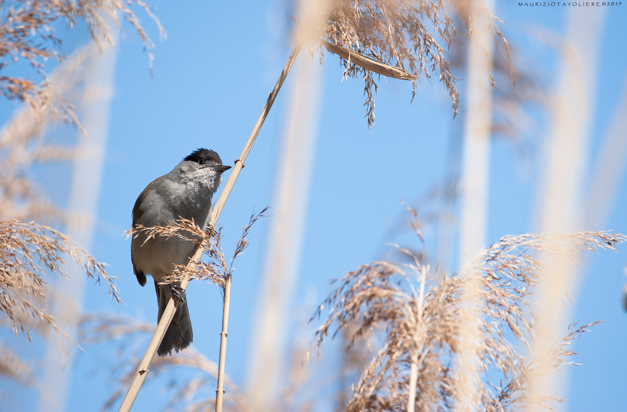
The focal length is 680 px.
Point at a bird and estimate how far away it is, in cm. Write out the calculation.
Pixel: (173, 251)
Endpoints: (158, 355), (192, 152)
Size in the image = √((192 - 158)² + (355 - 152)²) = 206 px
Actual size ≈ 12.6 cm
Depth = focal length × actual size / size in the image = 680 × 12.6 / 206 = 41.6 cm
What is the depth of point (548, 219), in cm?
22.0
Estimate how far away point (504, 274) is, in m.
0.265
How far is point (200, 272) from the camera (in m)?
0.259
